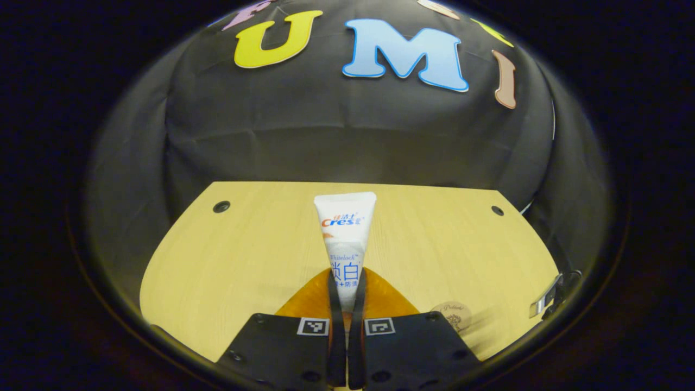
**Need depth of the toothpaste @ [345, 238] from the camera.**
approx. 0.104 m

**in the picture how much farther away the spot at [406, 276] is than the spot at [277, 304]**
approx. 0.067 m

**Estimate the distance between the camera and the spot at [247, 113].**
approx. 0.437 m

